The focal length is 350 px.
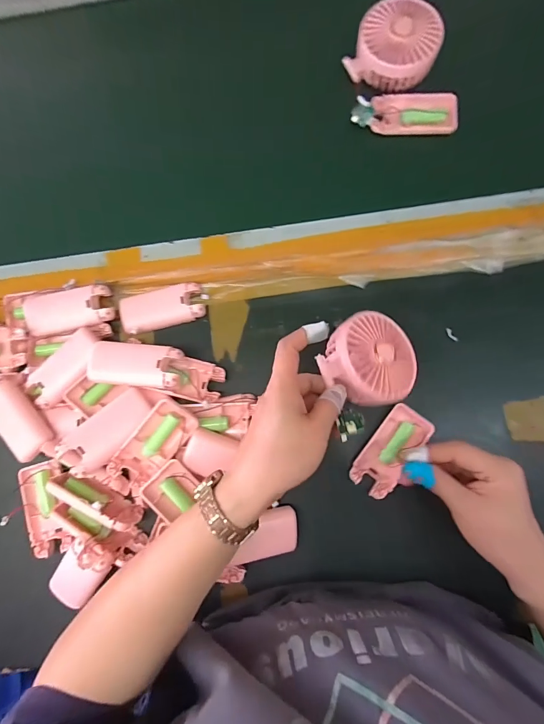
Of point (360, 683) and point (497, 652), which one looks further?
point (497, 652)

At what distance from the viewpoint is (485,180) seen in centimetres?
59.4

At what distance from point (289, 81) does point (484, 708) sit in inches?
29.22

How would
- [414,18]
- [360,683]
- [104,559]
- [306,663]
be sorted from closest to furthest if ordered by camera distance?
[360,683], [306,663], [104,559], [414,18]

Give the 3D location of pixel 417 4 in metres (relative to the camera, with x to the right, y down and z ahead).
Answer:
(0.159, -0.390, 0.386)

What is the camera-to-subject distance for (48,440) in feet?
1.221

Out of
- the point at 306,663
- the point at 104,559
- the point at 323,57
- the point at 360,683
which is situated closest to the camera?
the point at 360,683

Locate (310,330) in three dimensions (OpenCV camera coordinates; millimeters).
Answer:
(33, -27, 301)

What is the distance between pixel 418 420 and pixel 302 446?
0.173m

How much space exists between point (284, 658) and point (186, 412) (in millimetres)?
213

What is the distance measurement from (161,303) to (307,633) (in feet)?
1.112

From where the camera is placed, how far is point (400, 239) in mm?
399

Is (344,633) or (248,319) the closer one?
(344,633)

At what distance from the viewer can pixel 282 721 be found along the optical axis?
0.652ft

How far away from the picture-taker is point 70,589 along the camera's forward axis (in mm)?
368

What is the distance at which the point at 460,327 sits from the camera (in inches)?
16.73

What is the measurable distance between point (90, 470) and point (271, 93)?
60.9 cm

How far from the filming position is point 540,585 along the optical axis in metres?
0.266

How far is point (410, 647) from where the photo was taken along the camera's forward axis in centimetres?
25.0

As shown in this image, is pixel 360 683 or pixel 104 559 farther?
pixel 104 559

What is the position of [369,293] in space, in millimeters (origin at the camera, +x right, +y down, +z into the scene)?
(114, -80, 414)

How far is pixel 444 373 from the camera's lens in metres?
0.426

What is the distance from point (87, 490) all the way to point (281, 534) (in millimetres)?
205
